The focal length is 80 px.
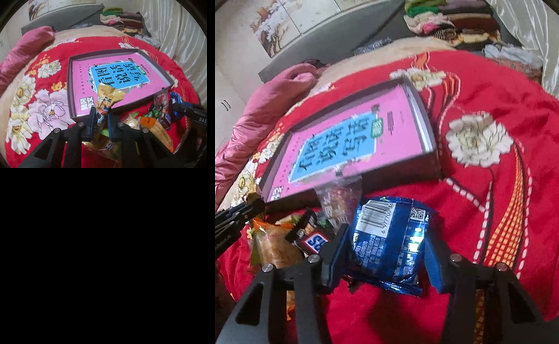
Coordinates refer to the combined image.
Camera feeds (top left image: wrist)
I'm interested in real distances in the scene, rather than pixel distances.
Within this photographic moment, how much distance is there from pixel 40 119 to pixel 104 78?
20.3 cm

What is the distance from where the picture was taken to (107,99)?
106 mm

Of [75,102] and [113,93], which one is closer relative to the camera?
[113,93]

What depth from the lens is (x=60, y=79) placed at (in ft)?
0.721

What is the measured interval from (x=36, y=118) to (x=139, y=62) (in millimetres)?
379

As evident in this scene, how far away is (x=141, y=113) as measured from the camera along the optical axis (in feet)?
0.499

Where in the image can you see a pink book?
(111,72)

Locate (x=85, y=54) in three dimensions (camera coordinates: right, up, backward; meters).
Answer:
(-0.062, 0.125, -0.273)

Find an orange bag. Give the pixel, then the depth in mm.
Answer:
[155,129], 89 mm

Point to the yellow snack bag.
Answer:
(108, 100)

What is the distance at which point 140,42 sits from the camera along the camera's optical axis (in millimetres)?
483

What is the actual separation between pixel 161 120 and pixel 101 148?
4.84 inches

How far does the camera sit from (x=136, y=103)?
149 mm

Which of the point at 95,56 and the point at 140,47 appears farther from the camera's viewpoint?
the point at 140,47

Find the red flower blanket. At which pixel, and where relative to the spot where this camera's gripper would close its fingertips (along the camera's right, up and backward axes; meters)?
[52,61], offset (-0.225, 0.159, -0.163)

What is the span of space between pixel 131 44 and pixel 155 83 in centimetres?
37.5

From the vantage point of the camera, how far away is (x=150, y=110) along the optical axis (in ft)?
0.471

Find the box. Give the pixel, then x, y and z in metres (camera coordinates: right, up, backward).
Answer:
(70, 90), at (-0.073, -0.005, -0.176)

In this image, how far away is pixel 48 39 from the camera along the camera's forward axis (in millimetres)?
542

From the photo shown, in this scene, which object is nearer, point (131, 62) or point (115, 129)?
point (115, 129)

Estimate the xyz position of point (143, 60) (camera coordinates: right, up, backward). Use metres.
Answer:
(0.173, 0.117, -0.287)

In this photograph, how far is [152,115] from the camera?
0.446 feet
